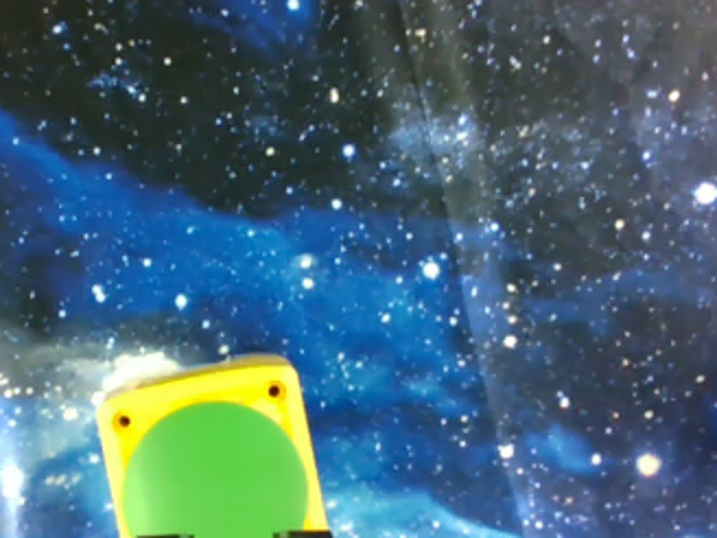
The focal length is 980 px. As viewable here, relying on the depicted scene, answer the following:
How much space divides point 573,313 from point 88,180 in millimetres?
206

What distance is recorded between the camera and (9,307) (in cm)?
38.4

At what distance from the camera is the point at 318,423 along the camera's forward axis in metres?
0.40

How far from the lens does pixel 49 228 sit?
1.270 feet

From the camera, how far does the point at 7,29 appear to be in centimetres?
38.5

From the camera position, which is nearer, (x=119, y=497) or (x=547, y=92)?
(x=119, y=497)

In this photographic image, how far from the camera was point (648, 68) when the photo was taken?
1.389 feet

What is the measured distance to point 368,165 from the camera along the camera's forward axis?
40.6 centimetres

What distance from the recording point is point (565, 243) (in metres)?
0.42

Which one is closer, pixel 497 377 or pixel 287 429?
pixel 287 429

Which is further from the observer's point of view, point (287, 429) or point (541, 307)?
point (541, 307)

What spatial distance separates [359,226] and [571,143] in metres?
0.09

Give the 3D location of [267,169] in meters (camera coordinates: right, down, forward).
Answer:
(-0.037, -0.040, 0.400)

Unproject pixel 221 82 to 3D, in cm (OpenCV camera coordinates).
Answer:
(-5.5, -7.6, 39.8)

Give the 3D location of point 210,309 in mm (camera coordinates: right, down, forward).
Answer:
(-60, 16, 397)

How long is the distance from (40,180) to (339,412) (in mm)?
154

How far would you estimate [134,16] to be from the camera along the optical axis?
393 mm

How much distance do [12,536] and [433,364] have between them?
185mm

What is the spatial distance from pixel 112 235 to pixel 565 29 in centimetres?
20.2

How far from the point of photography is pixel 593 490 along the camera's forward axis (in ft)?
1.38

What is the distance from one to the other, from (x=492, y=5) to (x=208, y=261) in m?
0.15

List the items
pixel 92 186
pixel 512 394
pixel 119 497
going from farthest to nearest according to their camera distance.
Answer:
pixel 512 394
pixel 92 186
pixel 119 497

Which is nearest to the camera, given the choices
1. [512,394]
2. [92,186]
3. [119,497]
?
[119,497]
